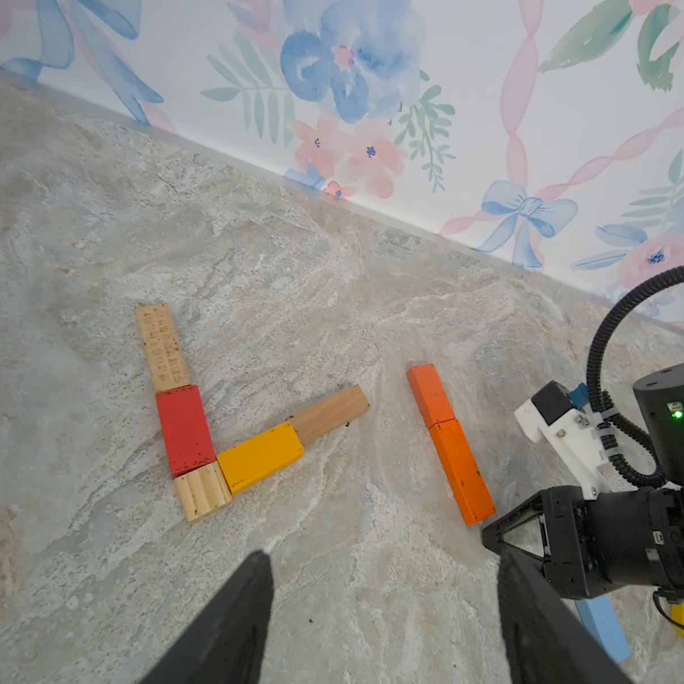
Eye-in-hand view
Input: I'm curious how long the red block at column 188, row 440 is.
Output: It measures roughly 2.3 in.
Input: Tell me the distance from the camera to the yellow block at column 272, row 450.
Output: I'd estimate 11.8 in.
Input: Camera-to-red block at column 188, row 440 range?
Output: The camera is 11.0 in from the red block at column 188, row 440.
